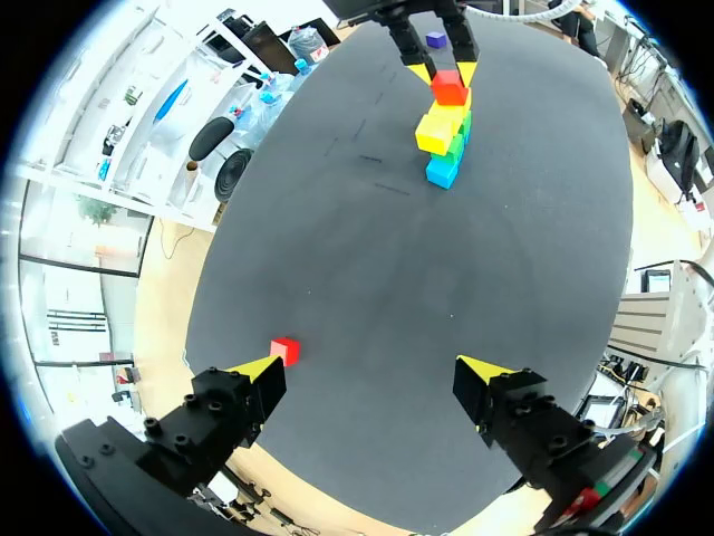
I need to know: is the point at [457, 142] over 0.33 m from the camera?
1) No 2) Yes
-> 1) No
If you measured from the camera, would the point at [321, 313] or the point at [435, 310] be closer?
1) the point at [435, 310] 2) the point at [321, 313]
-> 1) the point at [435, 310]
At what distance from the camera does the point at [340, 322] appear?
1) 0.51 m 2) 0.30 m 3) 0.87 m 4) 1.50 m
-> 2) 0.30 m
